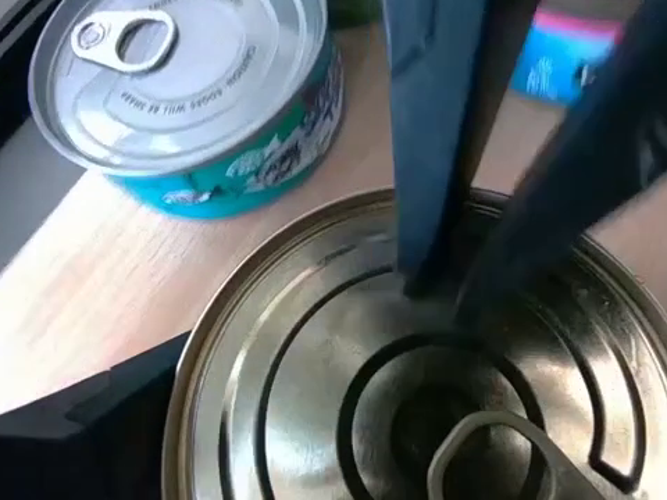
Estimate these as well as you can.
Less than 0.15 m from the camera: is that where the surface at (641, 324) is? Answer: Yep
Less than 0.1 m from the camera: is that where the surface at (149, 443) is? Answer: Yep
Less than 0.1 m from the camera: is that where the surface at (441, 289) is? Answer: Yep
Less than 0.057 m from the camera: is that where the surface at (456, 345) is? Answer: Nope
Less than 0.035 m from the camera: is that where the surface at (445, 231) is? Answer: Nope
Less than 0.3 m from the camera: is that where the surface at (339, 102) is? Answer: Yep
